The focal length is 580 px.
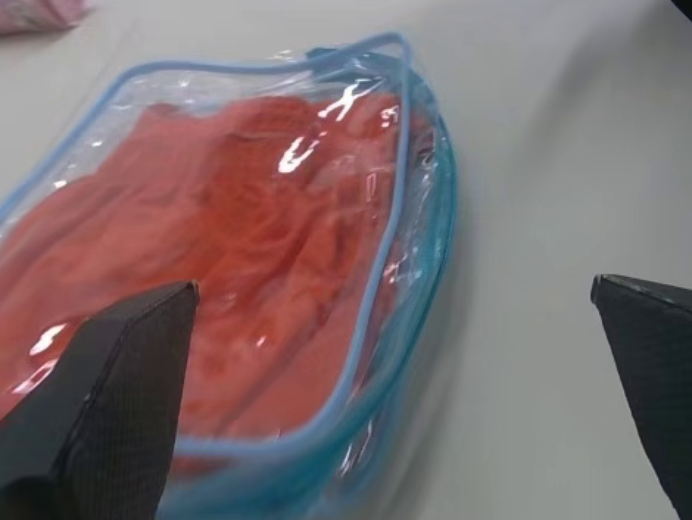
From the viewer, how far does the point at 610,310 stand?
0.321ft

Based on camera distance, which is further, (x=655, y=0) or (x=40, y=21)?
(x=40, y=21)

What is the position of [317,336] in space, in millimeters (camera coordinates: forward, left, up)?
(177, 9, -23)

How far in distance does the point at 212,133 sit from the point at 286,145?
0.118 feet

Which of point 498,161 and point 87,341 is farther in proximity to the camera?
point 498,161

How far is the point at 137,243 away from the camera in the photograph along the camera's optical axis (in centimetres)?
21.3

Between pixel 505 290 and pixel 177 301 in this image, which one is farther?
pixel 505 290

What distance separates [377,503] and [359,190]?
0.367ft

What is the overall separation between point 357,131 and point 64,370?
0.660ft

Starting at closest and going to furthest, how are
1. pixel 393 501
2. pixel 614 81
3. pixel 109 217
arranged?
1. pixel 393 501
2. pixel 109 217
3. pixel 614 81

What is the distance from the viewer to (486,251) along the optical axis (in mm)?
232

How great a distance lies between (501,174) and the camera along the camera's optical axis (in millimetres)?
271

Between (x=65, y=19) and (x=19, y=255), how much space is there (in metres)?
0.460

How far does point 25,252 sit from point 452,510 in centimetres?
18.9

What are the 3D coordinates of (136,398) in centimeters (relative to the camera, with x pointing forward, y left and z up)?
(7.3, 2.7, -1.8)

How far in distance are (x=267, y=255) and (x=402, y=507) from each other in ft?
0.295

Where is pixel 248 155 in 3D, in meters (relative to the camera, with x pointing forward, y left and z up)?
(0.243, 0.042, 0.044)

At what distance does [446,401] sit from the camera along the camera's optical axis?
0.188 metres

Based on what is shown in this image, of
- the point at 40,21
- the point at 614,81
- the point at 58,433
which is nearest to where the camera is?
the point at 58,433

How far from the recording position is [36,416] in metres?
0.061

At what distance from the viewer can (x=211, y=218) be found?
218 mm

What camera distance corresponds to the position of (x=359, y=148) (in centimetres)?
24.3

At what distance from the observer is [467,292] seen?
21.8cm
